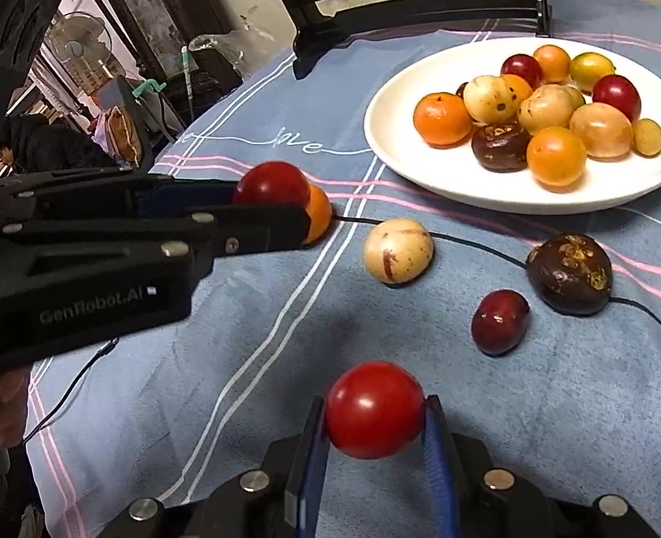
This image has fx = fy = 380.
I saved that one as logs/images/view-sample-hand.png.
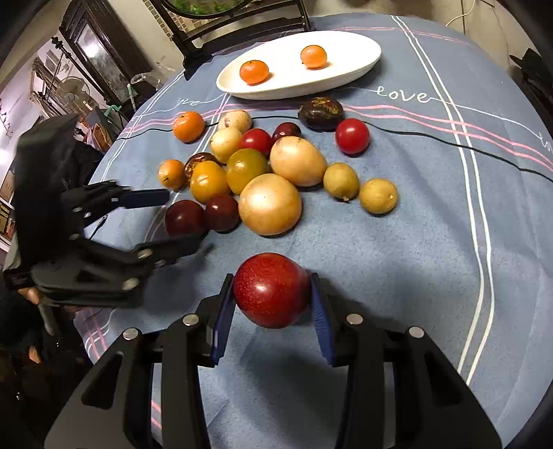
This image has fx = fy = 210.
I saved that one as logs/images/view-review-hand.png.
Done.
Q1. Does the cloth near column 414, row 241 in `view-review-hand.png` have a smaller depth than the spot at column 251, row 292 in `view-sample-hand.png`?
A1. yes

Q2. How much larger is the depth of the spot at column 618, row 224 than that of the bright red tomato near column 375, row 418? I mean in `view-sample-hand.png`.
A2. 0.081 m

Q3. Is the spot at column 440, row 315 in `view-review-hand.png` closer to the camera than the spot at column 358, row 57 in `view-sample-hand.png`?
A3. yes

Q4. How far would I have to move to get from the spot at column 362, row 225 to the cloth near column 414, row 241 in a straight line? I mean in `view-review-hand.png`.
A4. 0.041 m

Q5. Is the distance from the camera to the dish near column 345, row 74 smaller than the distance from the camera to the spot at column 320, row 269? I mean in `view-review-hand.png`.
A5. no

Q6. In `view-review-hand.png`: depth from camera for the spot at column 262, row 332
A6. 0.132 m

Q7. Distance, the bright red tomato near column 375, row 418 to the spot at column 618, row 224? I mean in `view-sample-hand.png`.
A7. 0.191 m

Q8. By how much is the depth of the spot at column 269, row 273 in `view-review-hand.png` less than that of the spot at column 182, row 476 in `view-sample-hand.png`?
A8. 0.103 m

